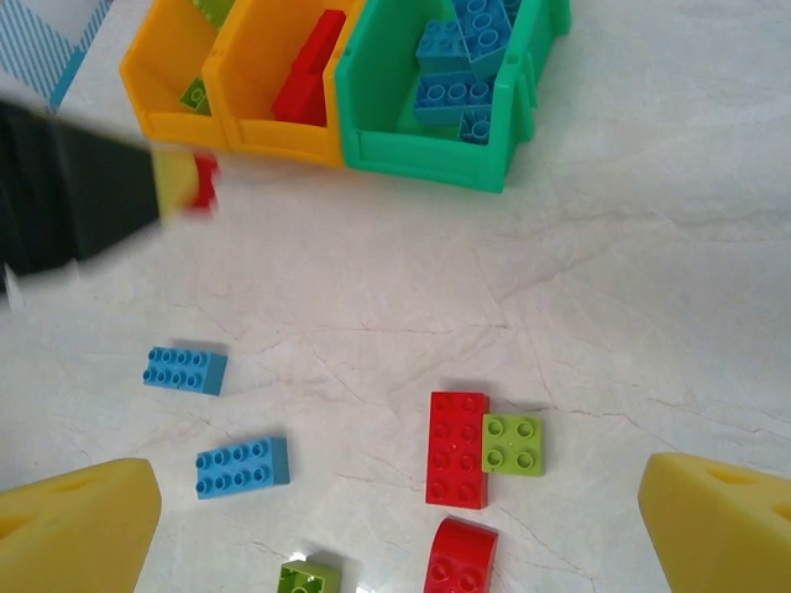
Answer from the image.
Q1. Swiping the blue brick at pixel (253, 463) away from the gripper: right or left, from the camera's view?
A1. left

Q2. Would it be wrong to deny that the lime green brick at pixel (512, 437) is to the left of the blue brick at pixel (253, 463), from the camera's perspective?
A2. no

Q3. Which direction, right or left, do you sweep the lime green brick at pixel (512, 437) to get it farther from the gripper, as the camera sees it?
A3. right

